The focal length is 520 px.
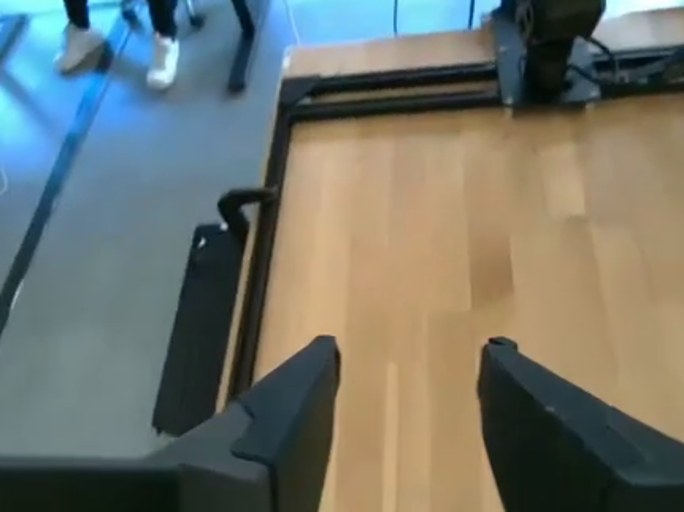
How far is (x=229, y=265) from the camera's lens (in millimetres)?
1079

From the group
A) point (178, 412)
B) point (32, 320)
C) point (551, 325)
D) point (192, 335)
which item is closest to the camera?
point (551, 325)

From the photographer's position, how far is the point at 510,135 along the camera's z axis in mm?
688

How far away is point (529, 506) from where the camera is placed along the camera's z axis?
0.076 meters

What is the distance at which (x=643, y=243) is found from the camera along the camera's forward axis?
565 millimetres

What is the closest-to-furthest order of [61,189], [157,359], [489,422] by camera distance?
[489,422] → [157,359] → [61,189]

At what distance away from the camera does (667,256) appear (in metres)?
0.551

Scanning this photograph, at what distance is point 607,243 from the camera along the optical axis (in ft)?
1.886

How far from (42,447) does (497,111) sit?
1467 mm

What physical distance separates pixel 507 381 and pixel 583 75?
0.717 metres

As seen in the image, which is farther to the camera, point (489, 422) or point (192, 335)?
point (192, 335)

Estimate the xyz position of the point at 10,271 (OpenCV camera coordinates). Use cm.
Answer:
(-114.3, 5.6, 179.9)

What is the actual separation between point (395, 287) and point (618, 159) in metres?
0.327

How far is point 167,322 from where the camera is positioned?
1.571 meters

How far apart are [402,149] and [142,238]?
1.314 meters

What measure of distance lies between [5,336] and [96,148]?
80.7cm

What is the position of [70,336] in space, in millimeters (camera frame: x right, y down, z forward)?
(-842, 253, 1612)

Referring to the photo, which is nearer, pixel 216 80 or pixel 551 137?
pixel 551 137

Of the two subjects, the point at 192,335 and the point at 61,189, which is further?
the point at 61,189

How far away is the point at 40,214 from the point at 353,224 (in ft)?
5.579

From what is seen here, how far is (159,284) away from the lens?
165.6 centimetres

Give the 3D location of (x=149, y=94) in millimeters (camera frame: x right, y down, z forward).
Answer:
(-801, -675, 2191)

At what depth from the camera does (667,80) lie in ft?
2.135
